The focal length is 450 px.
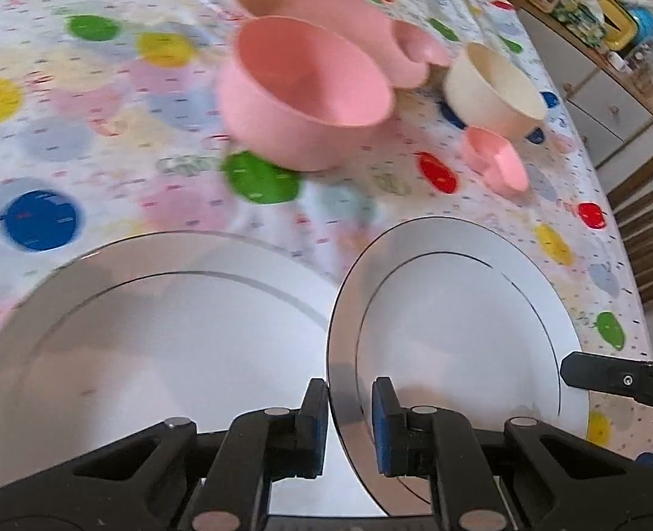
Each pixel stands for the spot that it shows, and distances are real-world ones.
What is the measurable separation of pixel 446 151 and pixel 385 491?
0.325 m

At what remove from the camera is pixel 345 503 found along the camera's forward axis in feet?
0.668

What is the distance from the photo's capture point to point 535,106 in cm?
44.7

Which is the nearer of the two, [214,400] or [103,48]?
[214,400]

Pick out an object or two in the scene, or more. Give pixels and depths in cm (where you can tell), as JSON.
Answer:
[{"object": "cream bowl", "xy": [495, 91]}, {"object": "thin dark ring", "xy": [453, 325]}, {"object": "pink bowl", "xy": [304, 100]}, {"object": "small pink heart dish", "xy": [498, 161], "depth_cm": 42.8}, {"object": "cluttered sideboard", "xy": [599, 33], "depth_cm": 90.0}, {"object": "pink eared plate", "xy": [331, 15], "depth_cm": 42.7}]

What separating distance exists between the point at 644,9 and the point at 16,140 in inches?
62.43

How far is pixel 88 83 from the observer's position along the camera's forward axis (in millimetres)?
268

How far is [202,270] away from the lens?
0.216 metres

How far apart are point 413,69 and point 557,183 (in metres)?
0.217

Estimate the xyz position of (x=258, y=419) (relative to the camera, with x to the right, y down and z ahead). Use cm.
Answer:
(-1.5, 3.4, 9.6)

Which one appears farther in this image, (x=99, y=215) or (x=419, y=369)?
(x=99, y=215)

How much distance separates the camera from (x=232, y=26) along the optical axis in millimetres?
362

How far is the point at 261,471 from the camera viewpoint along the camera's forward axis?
0.074 m

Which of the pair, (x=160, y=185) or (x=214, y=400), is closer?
(x=214, y=400)

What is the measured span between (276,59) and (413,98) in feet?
0.532

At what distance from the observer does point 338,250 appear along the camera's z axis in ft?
0.934

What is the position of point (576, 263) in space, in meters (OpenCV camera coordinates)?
(0.254, -0.004, 0.416)

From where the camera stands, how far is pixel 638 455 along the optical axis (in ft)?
1.057
